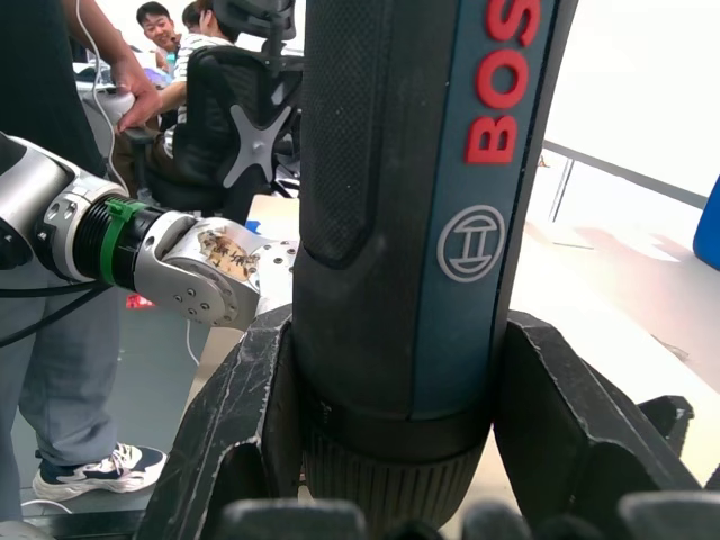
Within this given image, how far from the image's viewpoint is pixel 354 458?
75 mm

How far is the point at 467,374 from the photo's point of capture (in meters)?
0.070

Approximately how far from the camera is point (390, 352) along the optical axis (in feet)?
0.213

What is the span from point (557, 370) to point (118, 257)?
271 mm

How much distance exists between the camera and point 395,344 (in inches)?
2.54

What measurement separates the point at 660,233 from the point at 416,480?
2.744ft

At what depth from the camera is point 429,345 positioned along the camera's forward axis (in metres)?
0.065

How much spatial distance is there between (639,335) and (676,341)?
38mm

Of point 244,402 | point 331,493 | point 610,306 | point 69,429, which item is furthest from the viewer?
point 69,429

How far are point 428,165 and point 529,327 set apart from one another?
35mm

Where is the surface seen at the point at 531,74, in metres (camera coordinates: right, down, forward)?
(0.022, -0.026, 0.057)

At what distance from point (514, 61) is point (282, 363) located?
0.055 meters

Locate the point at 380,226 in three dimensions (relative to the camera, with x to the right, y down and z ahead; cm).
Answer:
(0.2, -0.6, 5.9)

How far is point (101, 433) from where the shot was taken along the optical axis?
2.940ft

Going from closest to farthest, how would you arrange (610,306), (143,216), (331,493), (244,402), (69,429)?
(244,402) → (331,493) → (143,216) → (610,306) → (69,429)

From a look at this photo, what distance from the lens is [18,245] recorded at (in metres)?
0.262

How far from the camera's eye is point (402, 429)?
0.071 metres

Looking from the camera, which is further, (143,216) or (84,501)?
(84,501)

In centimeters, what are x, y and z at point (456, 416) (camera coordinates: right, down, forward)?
(1.5, 2.4, 7.3)

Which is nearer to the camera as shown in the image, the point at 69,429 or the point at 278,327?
the point at 278,327

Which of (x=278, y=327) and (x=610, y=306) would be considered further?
(x=610, y=306)

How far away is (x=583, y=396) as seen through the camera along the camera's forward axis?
0.061 m

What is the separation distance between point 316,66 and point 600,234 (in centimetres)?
74.0
